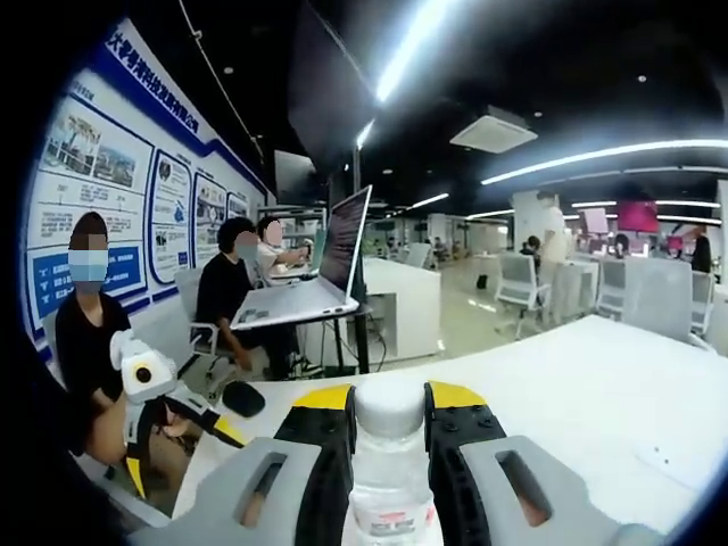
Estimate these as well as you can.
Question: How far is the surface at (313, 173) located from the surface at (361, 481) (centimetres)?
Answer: Approximately 157 cm.

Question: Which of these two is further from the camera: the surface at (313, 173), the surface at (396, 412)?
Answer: The surface at (313, 173).

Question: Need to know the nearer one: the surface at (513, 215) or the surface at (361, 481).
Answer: The surface at (361, 481).

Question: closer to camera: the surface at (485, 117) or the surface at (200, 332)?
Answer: The surface at (200, 332).

